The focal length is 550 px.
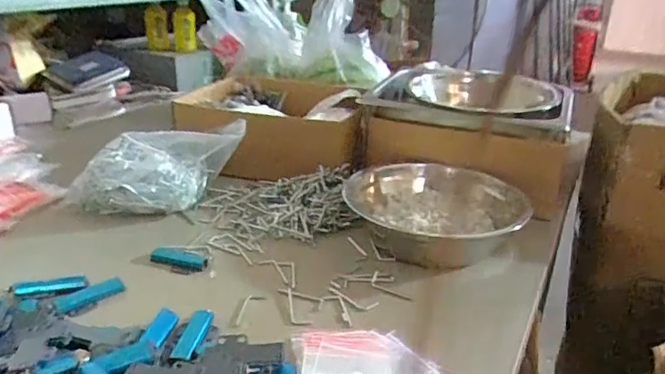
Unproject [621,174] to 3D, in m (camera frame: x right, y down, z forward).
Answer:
(0.428, -0.018, 0.809)

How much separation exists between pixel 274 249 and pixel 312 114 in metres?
0.382

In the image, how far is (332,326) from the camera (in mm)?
589

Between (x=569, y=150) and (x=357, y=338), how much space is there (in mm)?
493

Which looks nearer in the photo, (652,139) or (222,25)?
(652,139)

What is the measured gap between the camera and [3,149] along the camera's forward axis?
3.310 ft

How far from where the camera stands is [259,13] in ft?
3.667

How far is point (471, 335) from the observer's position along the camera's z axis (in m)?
0.697

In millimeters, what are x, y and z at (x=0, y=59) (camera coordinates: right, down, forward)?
(-777, -299, 1281)

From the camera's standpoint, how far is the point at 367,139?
91.0 cm

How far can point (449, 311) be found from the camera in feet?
2.214

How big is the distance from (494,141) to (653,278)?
0.306 meters

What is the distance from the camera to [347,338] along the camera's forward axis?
1.826 feet

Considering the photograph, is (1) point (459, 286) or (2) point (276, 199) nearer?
(1) point (459, 286)

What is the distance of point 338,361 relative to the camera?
52.6 centimetres

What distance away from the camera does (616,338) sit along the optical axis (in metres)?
0.816

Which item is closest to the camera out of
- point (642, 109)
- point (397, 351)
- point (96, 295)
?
point (397, 351)

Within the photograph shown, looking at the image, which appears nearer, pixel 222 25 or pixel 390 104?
pixel 390 104

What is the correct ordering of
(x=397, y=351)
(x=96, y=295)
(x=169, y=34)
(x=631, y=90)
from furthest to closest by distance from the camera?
(x=169, y=34), (x=631, y=90), (x=96, y=295), (x=397, y=351)

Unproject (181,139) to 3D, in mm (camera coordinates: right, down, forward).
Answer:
(-239, -76, 867)

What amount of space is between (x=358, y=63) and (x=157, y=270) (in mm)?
620

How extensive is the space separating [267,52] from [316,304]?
75.4 cm

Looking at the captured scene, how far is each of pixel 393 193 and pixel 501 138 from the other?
183 mm
